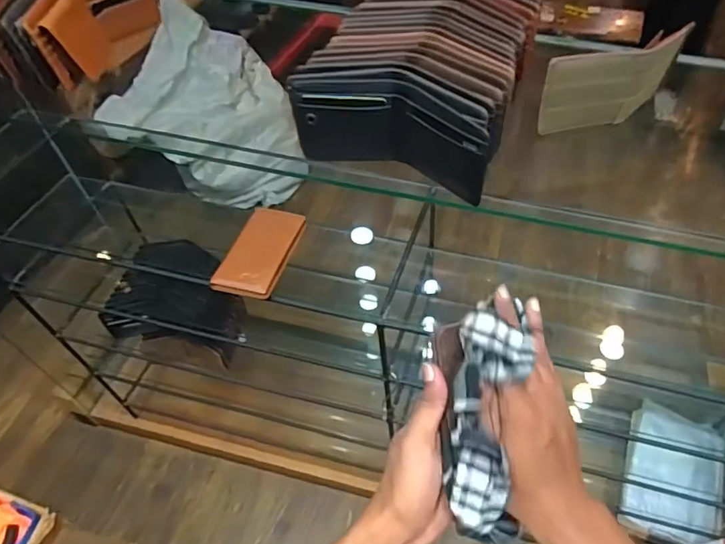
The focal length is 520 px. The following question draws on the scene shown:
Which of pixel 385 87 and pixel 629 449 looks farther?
pixel 629 449

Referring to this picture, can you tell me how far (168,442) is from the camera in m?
1.587

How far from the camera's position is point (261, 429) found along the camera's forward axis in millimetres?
1503

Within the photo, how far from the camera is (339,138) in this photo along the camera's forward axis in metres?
0.600

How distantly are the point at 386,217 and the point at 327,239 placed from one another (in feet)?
1.551

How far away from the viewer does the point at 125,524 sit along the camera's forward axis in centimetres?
151.3

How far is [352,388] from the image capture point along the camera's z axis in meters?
1.456

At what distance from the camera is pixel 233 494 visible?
1.499 meters

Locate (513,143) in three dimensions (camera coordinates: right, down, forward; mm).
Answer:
(652, -548, 2174)

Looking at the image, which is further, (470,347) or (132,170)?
(132,170)

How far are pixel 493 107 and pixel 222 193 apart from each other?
1800 millimetres

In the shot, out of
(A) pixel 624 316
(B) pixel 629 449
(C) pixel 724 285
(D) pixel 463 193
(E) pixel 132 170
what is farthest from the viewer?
(E) pixel 132 170

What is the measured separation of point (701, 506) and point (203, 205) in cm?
184.4

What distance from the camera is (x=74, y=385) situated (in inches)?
62.08

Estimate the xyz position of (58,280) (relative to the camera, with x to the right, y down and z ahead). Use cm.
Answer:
(-67.7, 2.1, 127.6)

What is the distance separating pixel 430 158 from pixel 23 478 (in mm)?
1624

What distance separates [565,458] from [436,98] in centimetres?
35.8

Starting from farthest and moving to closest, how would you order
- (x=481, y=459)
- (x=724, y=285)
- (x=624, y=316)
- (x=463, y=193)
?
(x=724, y=285), (x=624, y=316), (x=463, y=193), (x=481, y=459)

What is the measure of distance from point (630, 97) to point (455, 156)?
242mm

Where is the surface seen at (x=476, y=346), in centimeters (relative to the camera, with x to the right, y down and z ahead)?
(8.7, 5.6, 37.6)

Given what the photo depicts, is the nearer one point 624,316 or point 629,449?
point 629,449

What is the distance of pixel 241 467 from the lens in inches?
60.90

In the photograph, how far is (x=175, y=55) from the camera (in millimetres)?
2027
